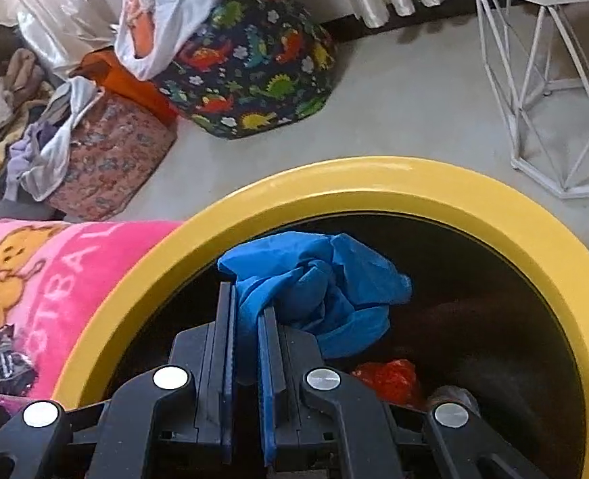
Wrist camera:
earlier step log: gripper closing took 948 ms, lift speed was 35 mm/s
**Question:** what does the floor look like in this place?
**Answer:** it's a plain, light grey floor.

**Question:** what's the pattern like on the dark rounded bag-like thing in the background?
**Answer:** it has a colorful print of cartoonish shapes in red, green, yellow and blue.

**Question:** How far back from the lens is point (x=251, y=101)? No need to be exact.
**Answer:** 1121 mm

**Question:** What is the depth value of the spot at (x=316, y=292)? No need to be exact.
**Answer:** 125 mm

**Question:** What's the distance from my viewpoint to point (x=147, y=336)? No need to be exact.
**Answer:** 232 mm

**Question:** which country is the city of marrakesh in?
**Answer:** marrakesh is in morocco.

**Question:** What's the range from the camera to point (x=198, y=440)? No need to be exact.
**Answer:** 69 mm

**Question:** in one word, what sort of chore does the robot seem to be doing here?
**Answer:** tidying

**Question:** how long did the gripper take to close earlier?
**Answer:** 948 ms

